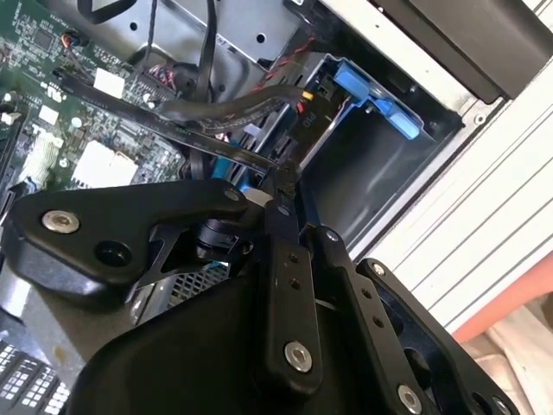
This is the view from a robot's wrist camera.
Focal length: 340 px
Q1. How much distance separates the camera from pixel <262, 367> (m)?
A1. 0.061

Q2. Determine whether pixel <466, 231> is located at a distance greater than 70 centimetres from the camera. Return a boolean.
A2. false

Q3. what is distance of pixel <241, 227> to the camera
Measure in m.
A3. 0.107

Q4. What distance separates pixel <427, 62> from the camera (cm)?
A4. 13.7

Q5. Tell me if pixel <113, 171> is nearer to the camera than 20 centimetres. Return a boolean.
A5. false

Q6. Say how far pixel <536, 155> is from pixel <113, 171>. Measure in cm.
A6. 40.4

